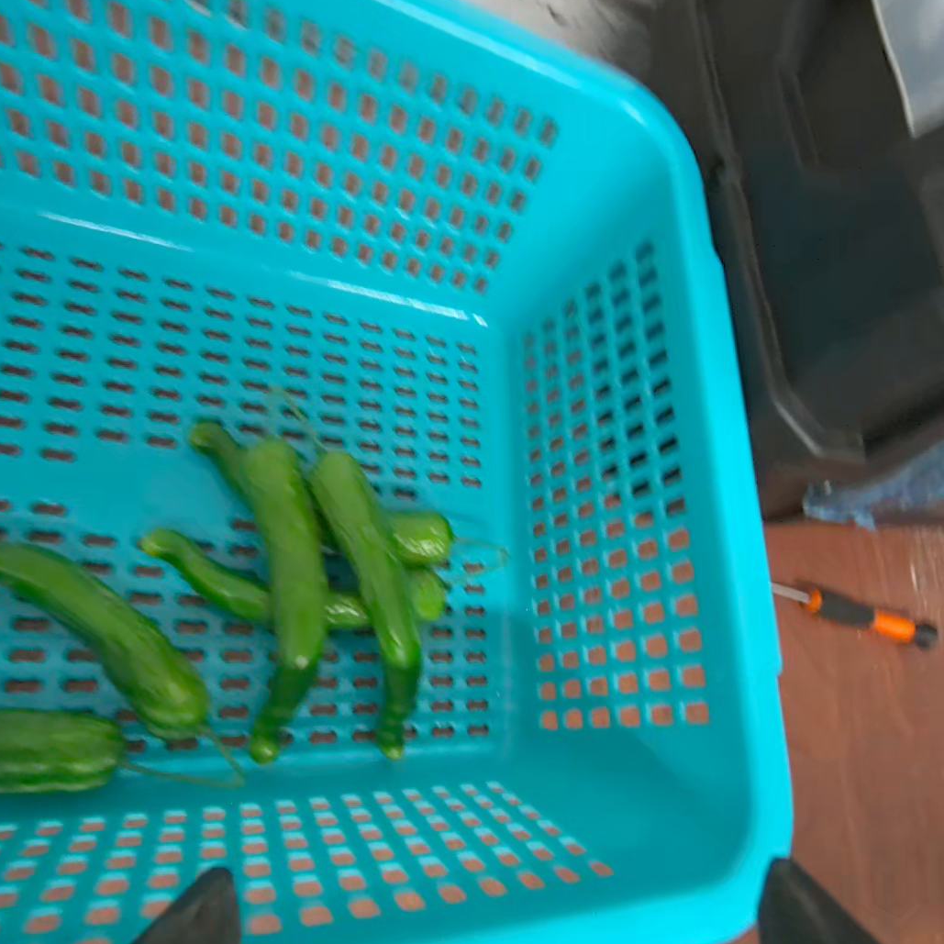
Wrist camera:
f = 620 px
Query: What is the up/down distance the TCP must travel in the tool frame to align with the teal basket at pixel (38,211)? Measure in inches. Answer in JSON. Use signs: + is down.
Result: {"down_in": -3.2}
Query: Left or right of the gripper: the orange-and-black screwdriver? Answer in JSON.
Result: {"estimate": "right"}
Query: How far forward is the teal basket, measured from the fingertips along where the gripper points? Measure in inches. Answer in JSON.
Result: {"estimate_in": 7.3}
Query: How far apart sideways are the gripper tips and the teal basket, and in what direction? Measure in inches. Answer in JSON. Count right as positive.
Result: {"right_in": -6.8}
